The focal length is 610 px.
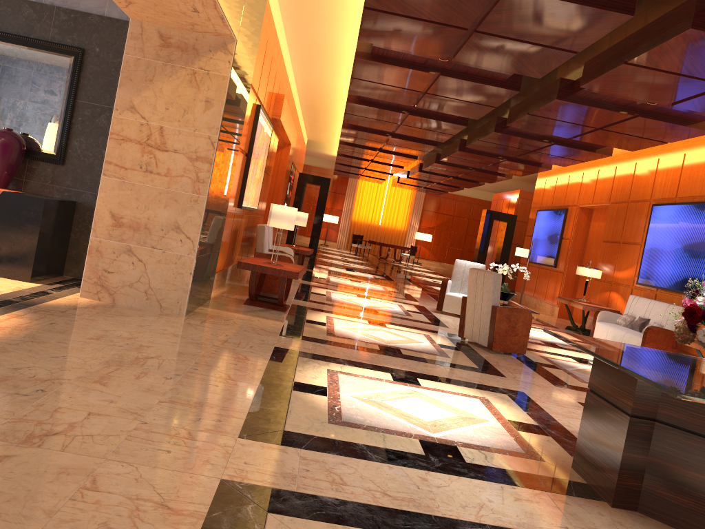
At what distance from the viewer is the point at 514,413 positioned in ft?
15.5

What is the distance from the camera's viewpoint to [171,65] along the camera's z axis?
5.90m

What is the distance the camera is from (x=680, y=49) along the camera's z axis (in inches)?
214

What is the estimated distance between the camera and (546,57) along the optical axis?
249 inches

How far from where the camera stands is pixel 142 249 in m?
5.94

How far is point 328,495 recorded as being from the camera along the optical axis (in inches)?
106

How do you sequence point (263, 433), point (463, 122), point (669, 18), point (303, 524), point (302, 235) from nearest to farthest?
point (303, 524), point (263, 433), point (669, 18), point (463, 122), point (302, 235)

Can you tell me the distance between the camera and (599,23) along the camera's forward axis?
521 cm

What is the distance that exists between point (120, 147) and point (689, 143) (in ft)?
29.4

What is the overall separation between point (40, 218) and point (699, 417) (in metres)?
5.88

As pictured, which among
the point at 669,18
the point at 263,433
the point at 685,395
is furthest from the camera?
the point at 669,18

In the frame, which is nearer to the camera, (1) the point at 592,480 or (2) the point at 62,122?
(1) the point at 592,480

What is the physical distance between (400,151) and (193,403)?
1252 centimetres

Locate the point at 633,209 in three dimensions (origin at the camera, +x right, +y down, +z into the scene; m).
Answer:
(5.32, -0.59, 11.57)

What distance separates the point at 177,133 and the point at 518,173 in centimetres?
1119

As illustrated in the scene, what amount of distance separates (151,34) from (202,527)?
4.94 meters

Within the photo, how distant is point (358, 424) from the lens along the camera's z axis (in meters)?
3.73

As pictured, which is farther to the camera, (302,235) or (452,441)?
(302,235)

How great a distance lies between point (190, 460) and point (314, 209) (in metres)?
27.6

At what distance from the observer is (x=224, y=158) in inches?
254

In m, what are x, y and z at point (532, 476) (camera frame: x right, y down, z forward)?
(1.01, 1.32, 3.42)

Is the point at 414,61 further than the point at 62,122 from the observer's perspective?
Yes

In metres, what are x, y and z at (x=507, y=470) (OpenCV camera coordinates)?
(0.88, 1.30, 3.44)
